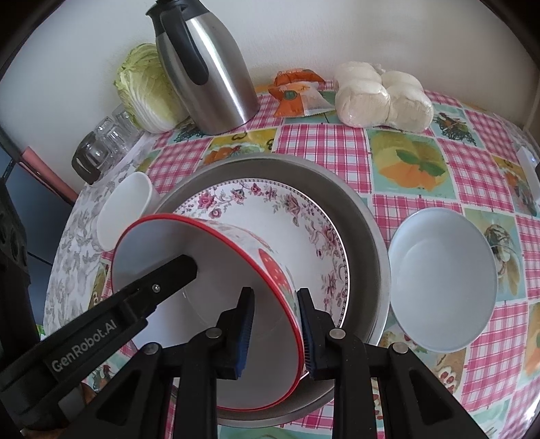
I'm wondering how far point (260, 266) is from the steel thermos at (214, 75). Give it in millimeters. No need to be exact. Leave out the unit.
305
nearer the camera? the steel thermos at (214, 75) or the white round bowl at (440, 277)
white round bowl
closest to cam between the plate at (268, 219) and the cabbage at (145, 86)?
plate
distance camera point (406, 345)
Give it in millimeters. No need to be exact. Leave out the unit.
58
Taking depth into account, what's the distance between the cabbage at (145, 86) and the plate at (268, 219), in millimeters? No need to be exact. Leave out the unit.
347
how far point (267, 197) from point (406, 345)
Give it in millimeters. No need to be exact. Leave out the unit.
157
